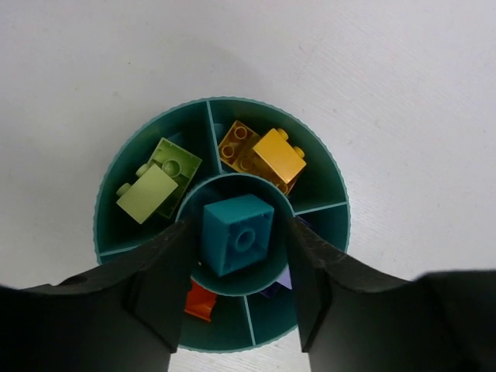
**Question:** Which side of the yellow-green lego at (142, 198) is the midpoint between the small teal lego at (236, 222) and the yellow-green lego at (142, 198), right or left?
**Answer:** right

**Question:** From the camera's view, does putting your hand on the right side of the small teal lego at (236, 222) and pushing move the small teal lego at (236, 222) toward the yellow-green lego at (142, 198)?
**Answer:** yes

